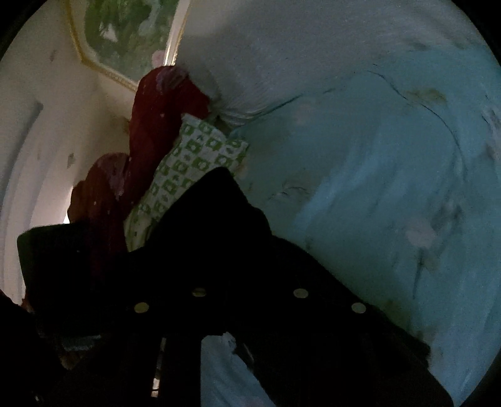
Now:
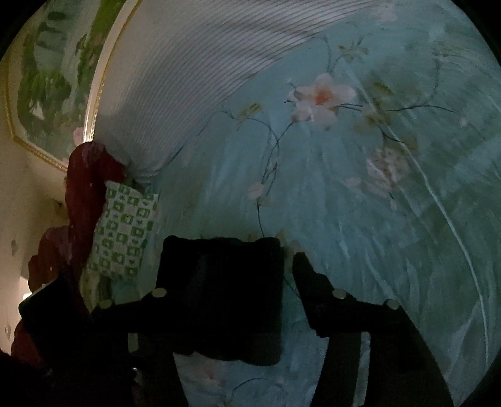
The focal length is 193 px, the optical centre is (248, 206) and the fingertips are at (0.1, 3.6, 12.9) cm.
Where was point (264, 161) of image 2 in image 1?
[441, 191]
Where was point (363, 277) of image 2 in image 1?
out of view
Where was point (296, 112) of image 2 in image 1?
[493, 144]
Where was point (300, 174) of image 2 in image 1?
[486, 253]
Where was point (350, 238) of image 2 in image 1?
out of view
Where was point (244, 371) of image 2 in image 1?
out of view
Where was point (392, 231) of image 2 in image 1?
out of view
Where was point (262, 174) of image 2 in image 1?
[433, 212]
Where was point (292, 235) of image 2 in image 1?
[442, 338]
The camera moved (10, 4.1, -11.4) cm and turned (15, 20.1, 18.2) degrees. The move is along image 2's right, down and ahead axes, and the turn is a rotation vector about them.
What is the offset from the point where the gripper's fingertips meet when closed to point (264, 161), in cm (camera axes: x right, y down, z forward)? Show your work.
Match in image 1: (441, 191)
Lens distortion: too large to triangulate
Estimated depth: about 27.4 cm
Right of the camera: about 2.2 cm
Down from the camera: about -6.6 cm
From the fingertips = (right, down, depth) - fingertips = (2.2, -6.6, 27.4) - (0.1, 3.6, 12.9) = (2.1, -10.2, 14.5) cm
Is that point where the fingertips would close? no
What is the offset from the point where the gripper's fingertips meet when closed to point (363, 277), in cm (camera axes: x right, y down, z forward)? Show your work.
Match in image 1: out of view, so can't triangulate
Estimated depth: about 13.5 cm
Right of the camera: about 9.7 cm
Down from the camera: about 6.1 cm
From the fingertips = (right, down, depth) - fingertips = (9.7, 6.1, 13.5) - (0.1, 3.6, 12.9) = (9.6, 2.5, 0.6) cm
Is that point where the fingertips would close? no
